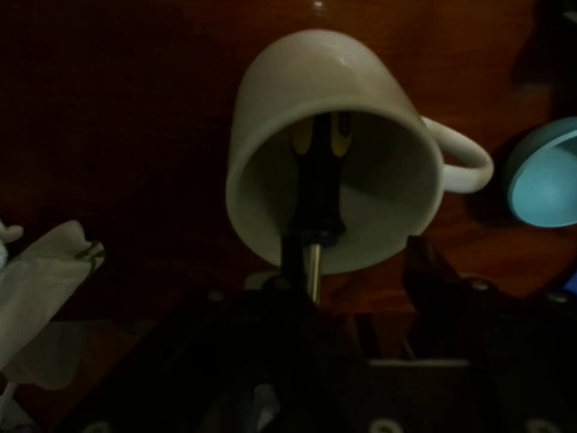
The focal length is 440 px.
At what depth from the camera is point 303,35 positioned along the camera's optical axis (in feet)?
0.69

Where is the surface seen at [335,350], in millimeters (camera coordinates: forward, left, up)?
(91, -10, -28)

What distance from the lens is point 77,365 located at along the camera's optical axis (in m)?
1.10

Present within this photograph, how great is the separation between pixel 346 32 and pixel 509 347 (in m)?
0.18

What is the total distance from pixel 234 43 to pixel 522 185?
0.616ft

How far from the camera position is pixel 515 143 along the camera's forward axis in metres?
0.27

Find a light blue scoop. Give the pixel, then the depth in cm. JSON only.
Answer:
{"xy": [576, 174], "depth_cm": 27.9}

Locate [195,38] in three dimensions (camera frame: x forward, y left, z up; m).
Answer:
(0.221, 0.047, 0.090)

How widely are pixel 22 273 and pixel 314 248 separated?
0.18 meters

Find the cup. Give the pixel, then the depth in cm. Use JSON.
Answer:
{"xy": [324, 65], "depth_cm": 16.9}

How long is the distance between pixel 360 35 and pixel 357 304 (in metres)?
0.22

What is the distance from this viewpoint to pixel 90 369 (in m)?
2.20

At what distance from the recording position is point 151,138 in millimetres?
254

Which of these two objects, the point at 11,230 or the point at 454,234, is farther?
the point at 454,234

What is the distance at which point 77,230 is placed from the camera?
0.28m

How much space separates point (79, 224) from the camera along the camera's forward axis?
28.6 cm

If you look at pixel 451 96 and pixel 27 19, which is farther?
pixel 451 96

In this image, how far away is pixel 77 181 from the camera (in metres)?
0.27

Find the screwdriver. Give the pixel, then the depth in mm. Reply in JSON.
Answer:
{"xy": [318, 186], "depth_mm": 178}

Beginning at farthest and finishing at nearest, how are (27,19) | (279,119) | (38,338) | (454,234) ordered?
(38,338)
(454,234)
(27,19)
(279,119)
